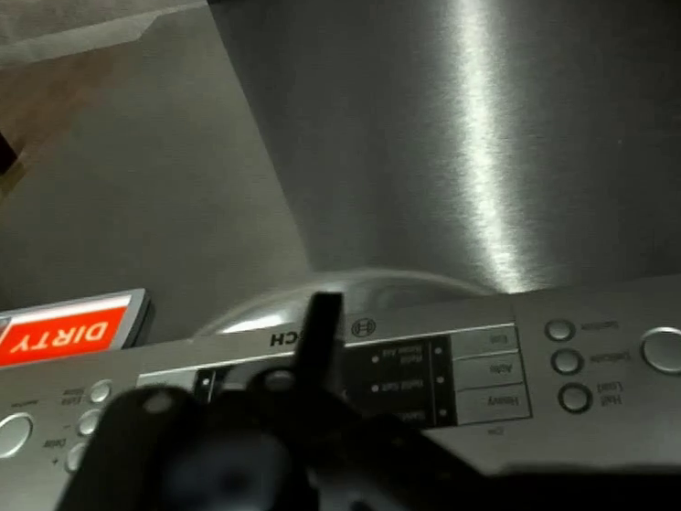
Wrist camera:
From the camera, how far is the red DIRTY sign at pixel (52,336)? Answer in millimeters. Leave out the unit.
389
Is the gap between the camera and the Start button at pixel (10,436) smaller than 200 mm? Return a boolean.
False
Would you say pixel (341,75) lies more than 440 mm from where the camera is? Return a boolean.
True
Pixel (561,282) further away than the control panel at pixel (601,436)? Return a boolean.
True
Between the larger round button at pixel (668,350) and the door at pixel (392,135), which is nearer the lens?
larger round button
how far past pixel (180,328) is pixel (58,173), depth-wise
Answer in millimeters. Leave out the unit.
201
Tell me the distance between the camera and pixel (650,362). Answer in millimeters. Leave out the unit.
263
